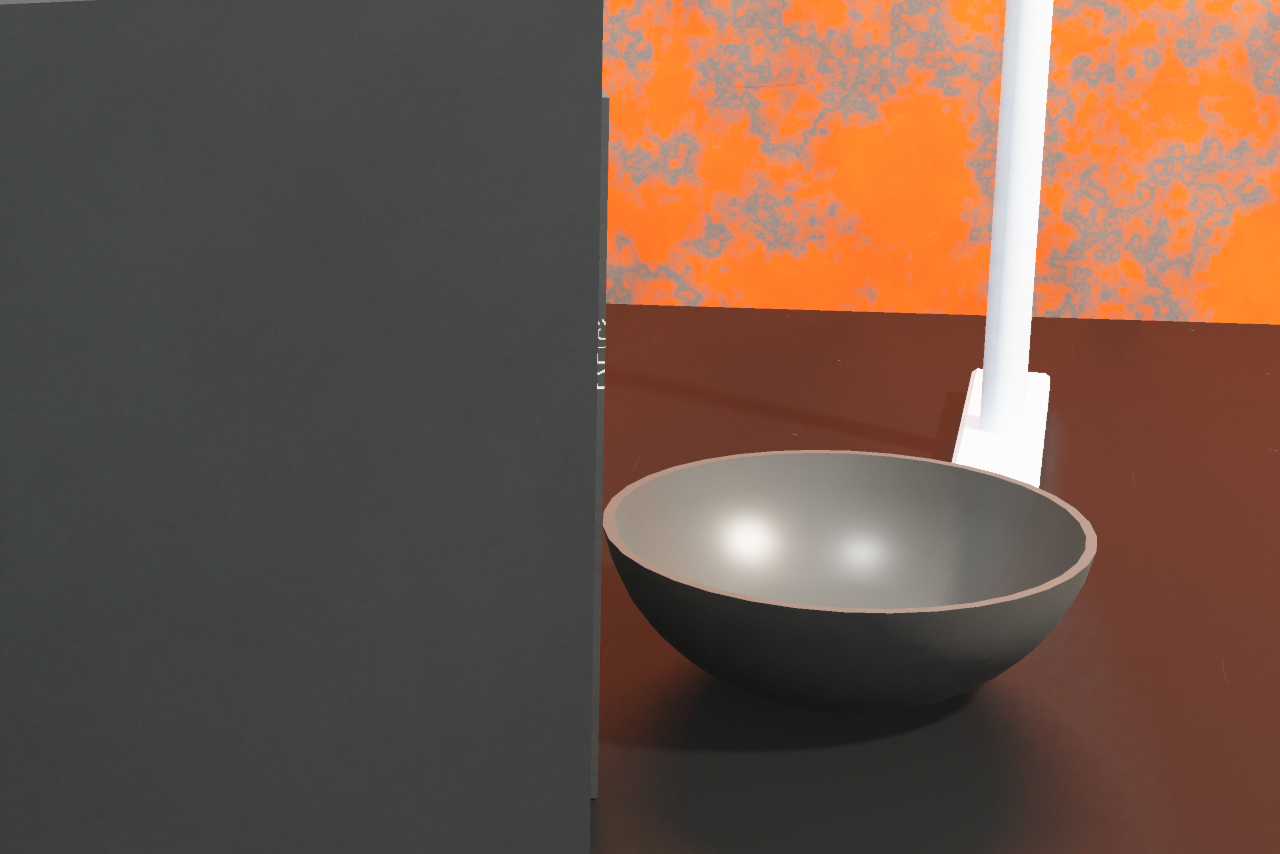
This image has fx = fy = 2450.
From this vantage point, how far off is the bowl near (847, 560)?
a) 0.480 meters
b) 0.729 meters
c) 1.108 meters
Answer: b) 0.729 meters
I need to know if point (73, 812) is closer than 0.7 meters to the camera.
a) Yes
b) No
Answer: a) Yes
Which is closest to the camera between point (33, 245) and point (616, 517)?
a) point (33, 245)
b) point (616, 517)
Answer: a) point (33, 245)
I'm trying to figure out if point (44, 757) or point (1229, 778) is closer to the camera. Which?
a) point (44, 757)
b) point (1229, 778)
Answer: a) point (44, 757)
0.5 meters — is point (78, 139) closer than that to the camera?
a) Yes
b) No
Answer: a) Yes
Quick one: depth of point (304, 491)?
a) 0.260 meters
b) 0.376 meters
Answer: b) 0.376 meters
